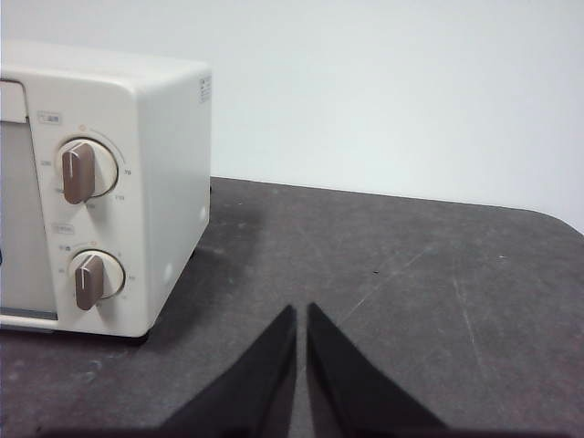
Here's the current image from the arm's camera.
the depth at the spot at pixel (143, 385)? 29.7 cm
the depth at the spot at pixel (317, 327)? 10.4 cm
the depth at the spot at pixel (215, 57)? 65.7 cm
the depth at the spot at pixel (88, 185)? 24.4 cm
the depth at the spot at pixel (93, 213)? 26.1 cm
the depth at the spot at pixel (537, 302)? 46.6 cm
